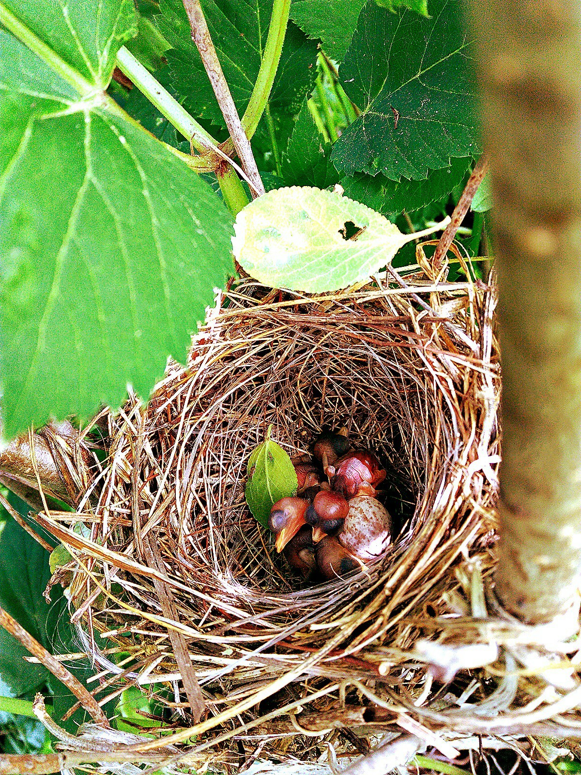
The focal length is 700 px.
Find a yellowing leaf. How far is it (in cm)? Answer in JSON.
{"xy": [313, 240], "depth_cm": 14.8}
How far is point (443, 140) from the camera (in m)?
0.17
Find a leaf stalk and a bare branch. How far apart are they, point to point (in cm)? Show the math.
Leaf stalk: at (163, 100), depth ≈ 16.1 cm
Bare branch: at (460, 211), depth ≈ 14.4 cm
Offset across the image ≈ 7.0 cm
Depth offset = 16.1 - 14.4 = 1.7 cm
Straight-line distance = sqrt(offset across the image^2 + depth offset^2) = sqrt(7.0^2 + 1.7^2) = 7.2 cm
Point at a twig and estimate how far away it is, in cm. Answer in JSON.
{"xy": [174, 634], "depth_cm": 16.0}
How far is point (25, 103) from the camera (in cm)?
13.3
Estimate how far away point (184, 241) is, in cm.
13.7
